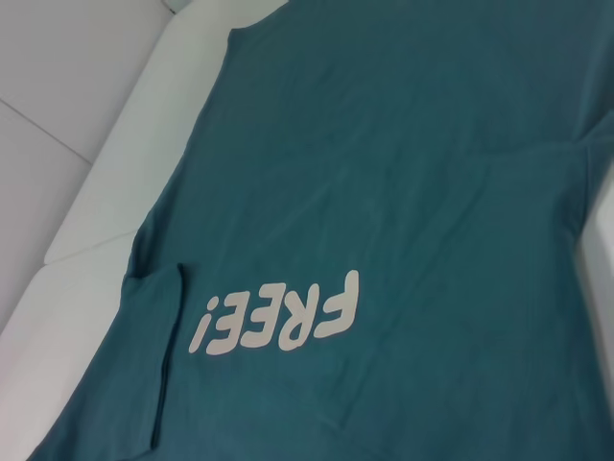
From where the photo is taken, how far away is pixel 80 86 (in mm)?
1041

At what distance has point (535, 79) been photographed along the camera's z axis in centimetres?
38.3

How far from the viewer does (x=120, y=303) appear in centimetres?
60.8

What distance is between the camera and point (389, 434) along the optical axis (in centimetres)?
30.9

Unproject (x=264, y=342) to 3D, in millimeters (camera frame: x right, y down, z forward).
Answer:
(-35, 80, 424)

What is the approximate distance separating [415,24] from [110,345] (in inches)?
16.57

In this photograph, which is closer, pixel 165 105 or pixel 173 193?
pixel 173 193

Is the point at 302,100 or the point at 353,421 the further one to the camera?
the point at 302,100

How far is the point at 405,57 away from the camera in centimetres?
50.8

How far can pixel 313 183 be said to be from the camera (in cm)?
49.8

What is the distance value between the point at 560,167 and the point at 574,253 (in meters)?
0.058

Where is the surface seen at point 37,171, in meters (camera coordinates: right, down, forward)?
(-0.449, -0.101, 0.960)

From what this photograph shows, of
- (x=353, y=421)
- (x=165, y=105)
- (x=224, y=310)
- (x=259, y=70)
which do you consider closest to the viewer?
(x=353, y=421)

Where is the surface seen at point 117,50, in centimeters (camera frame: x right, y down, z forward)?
(-37.0, -34.6, 111.1)

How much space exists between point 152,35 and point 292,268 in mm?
892

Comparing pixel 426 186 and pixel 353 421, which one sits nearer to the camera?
pixel 353 421

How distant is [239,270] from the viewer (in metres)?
0.503

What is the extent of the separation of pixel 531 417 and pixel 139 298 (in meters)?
0.433

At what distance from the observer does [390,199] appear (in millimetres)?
416

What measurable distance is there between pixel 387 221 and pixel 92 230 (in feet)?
1.837

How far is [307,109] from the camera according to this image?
581 millimetres

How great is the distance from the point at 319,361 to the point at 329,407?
0.035 meters

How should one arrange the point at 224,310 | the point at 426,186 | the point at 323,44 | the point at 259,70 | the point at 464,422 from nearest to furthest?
the point at 464,422, the point at 426,186, the point at 224,310, the point at 323,44, the point at 259,70
